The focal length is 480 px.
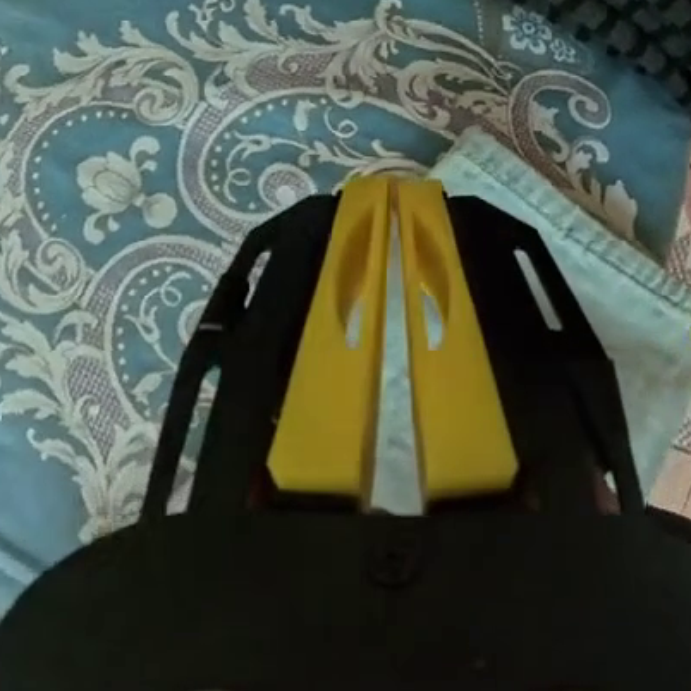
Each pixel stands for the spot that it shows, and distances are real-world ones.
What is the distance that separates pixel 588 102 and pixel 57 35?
1.621 ft

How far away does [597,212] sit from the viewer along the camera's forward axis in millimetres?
382

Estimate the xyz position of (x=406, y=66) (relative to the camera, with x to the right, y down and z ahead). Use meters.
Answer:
(0.050, -0.233, 0.357)

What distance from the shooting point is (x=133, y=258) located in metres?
0.342

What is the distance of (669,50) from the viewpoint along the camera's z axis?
1.083 feet

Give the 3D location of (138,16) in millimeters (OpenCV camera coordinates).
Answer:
(-186, -262, 323)

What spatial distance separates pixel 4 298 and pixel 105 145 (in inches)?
5.74

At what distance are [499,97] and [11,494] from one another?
533mm

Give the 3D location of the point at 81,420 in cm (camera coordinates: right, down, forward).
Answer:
(-19.9, 6.6, 34.7)

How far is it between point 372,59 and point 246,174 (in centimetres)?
14.6

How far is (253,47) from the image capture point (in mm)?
338

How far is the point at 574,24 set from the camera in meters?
0.353

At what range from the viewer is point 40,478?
1.131 ft

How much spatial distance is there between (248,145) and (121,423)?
0.234 metres

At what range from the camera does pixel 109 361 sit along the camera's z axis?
34.6 cm

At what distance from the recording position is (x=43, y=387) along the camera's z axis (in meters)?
0.340

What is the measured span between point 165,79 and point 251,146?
9.2 centimetres

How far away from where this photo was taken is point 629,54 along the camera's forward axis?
1.159 feet
